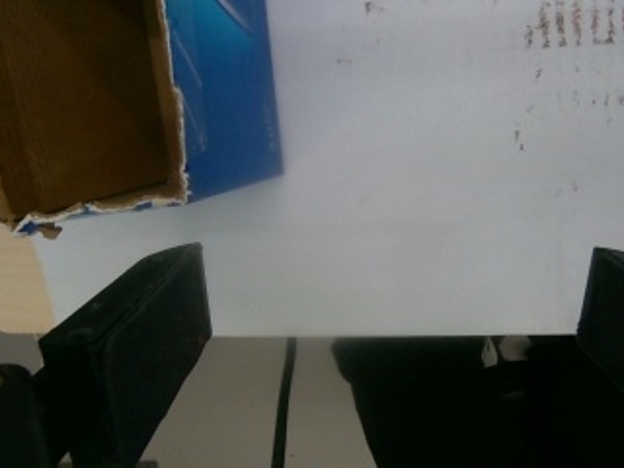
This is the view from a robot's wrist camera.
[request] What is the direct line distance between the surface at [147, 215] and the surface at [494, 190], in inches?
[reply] Roughly 11.2 in.
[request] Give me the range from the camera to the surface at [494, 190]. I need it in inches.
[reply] Roughly 12.4 in.
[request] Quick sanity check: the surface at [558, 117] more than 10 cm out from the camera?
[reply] Yes.
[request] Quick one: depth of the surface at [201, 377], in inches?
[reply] Roughly 45.9 in.
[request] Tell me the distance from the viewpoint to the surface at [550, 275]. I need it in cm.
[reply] Roughly 32.3 cm.
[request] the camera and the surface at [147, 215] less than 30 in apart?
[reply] Yes.
